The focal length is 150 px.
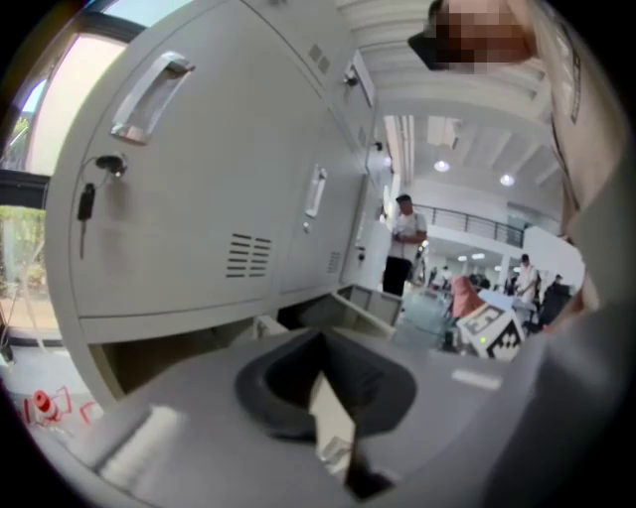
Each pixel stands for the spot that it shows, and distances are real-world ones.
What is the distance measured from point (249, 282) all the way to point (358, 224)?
424 millimetres

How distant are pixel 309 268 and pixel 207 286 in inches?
8.76

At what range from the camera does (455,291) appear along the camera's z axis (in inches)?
65.61

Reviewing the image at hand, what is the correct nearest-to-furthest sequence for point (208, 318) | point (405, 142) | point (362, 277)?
point (208, 318) < point (362, 277) < point (405, 142)

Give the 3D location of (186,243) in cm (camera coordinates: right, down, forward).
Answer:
(-14.1, -1.2, 12.8)

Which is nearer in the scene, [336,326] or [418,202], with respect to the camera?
[336,326]

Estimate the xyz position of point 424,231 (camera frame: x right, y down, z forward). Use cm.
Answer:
(102.8, -22.7, 127.5)

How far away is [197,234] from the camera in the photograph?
136 millimetres

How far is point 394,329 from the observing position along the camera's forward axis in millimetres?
297

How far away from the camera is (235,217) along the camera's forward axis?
0.17 metres

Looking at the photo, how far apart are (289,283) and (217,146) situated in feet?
0.83

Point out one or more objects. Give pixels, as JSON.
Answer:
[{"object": "key", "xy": [88, 199]}, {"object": "handle", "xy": [149, 93]}]

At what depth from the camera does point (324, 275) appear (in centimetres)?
41.9

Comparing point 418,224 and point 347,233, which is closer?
point 347,233

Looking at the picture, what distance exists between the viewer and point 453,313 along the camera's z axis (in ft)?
5.42

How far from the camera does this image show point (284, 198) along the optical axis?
0.23 metres

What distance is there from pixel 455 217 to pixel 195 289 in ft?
22.99

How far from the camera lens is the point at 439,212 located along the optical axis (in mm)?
4740
